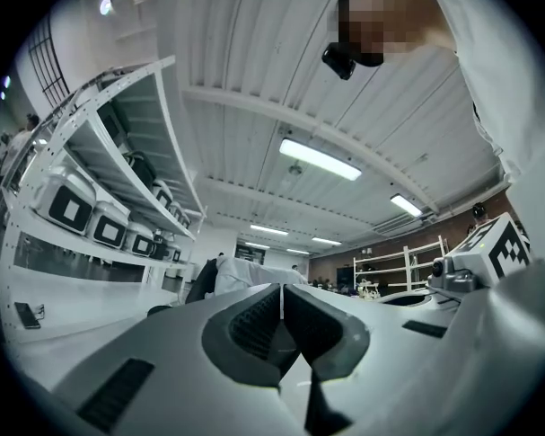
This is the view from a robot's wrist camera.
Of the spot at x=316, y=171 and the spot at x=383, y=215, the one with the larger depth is the spot at x=383, y=215.
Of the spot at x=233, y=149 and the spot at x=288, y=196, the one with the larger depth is the spot at x=288, y=196.
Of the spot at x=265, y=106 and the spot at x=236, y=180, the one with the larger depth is the spot at x=236, y=180.
